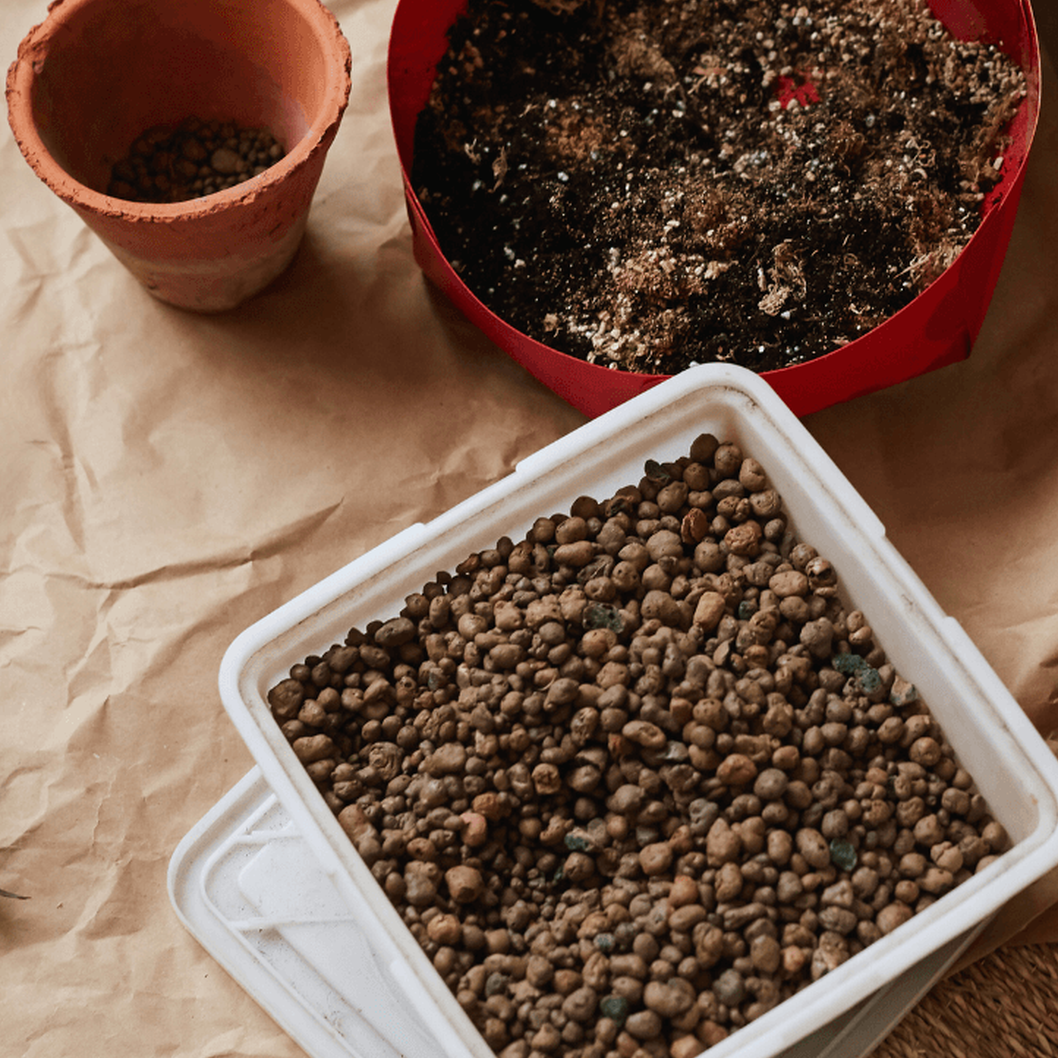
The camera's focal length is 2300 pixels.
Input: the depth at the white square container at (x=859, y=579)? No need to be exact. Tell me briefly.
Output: It's about 777 mm away.
